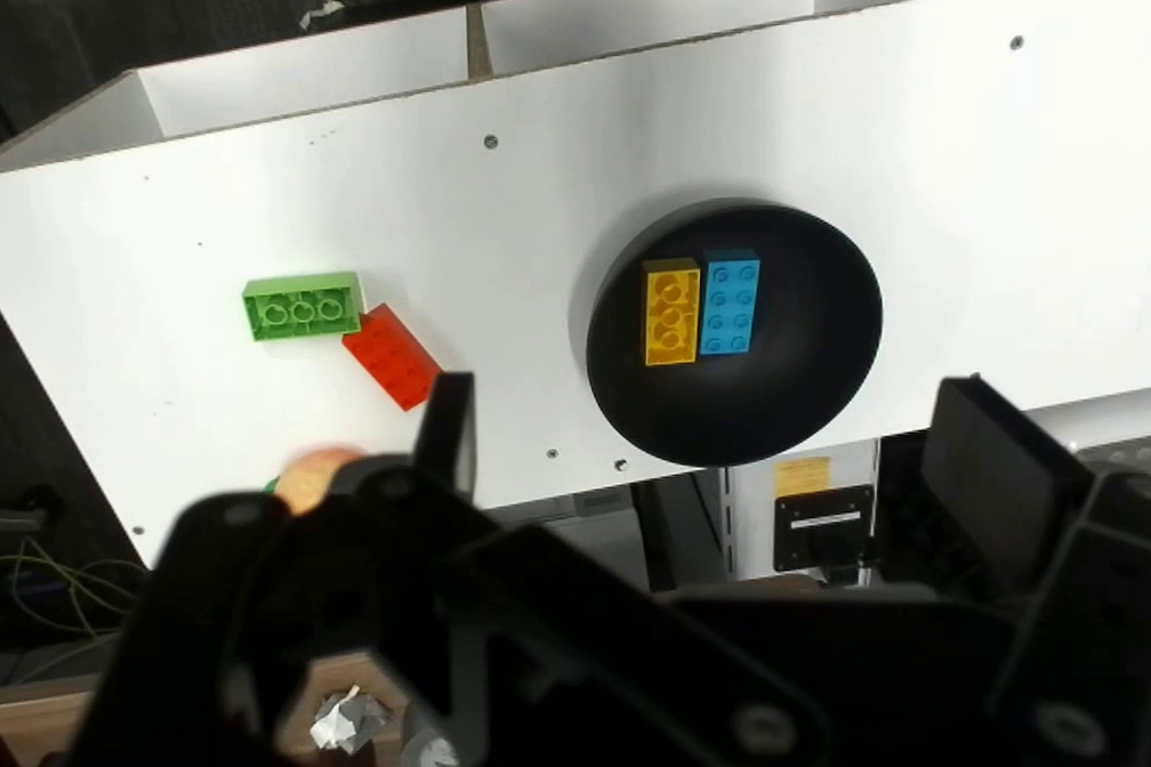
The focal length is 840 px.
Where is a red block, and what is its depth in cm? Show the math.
Position in the image: (394, 360)
Edge pixels: (372, 377), (416, 338)
Size in the image = sqrt((416 - 372)**2 + (377 - 338)**2) = 59 px
True size ~ 3.6 cm
Depth = focal length * true size / size in the image = 840 * 3.6 / 59 = 51.3 cm
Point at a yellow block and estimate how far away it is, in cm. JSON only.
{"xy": [671, 317], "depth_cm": 52.4}
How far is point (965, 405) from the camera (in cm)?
14.7
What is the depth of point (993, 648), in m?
0.087
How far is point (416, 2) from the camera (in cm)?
121.9
